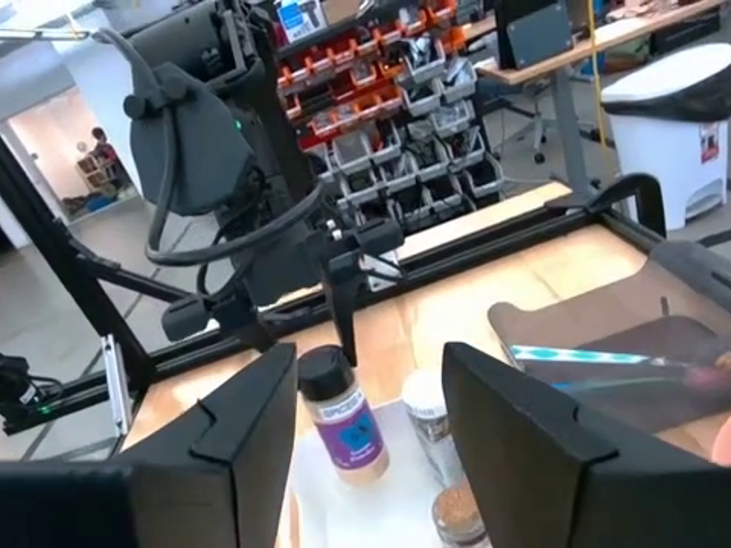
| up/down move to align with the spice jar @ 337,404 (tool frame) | down: 16cm |
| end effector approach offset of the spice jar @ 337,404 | 21cm |
